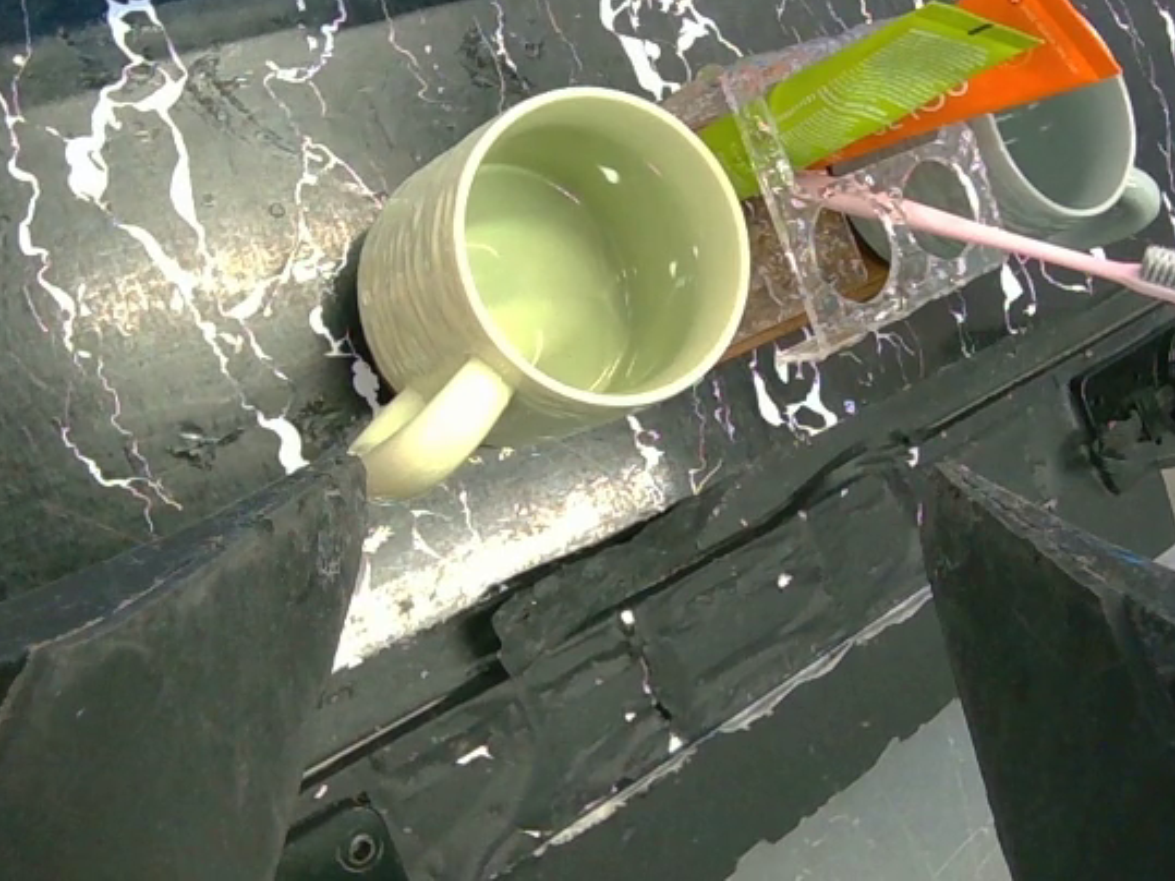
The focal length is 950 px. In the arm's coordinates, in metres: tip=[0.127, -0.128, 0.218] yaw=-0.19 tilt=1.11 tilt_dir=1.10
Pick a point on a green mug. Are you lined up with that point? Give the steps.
Green mug: at (552, 269)
Spot straight below the gripper: (432, 493)
Offset right in the image ≈ 0.059 m
Offset up in the image ≈ 0.082 m
Image right, in the arm's axes = (cos(yaw), sin(yaw)) = (cos(-0.19), sin(-0.19)) = (0.982, -0.189)
Image up, in the arm's axes = (-sin(yaw), cos(yaw)) = (0.189, 0.982)
Move = offset right × image right + offset up × image up = 0.059 × (0.982, -0.189) + 0.082 × (0.189, 0.982) = (0.073, 0.069) m
Goal = tip + move = (0.127, -0.128) + (0.073, 0.069) = (0.200, -0.059) m
Length of the move = √(0.073² + 0.069²) = 0.100 m
Lined up (within 0.02 m)? 0.100 ≥ 0.02, so no
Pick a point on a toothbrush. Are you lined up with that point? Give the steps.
Toothbrush: at (1169, 275)
Spot straight below the gripper: (432, 493)
Offset right in the image ≈ 0.227 m
Offset up in the image ≈ 0.074 m
Image right, in the arm's axes = (cos(yaw), sin(yaw)) = (cos(-0.19), sin(-0.19)) = (0.982, -0.189)
Image up, in the arm's axes = (-sin(yaw), cos(yaw)) = (0.189, 0.982)
Move = offset right × image right + offset up × image up = 0.227 × (0.982, -0.189) + 0.074 × (0.189, 0.982) = (0.237, 0.030) m
Goal = tip + move = (0.127, -0.128) + (0.237, 0.030) = (0.364, -0.098) m
Length of the move = √(0.237² + 0.030²) = 0.239 m
Lined up (within 0.02 m)? 0.239 ≥ 0.02, so no
